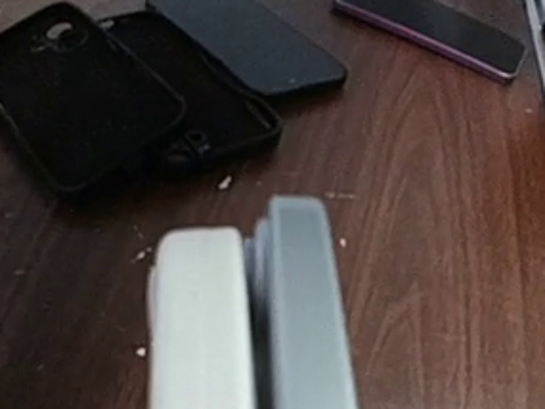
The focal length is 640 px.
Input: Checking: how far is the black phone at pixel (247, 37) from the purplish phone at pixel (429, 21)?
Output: Around 15.0 cm
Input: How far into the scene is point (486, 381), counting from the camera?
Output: Around 25.2 cm
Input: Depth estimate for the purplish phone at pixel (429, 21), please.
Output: Around 46.6 cm
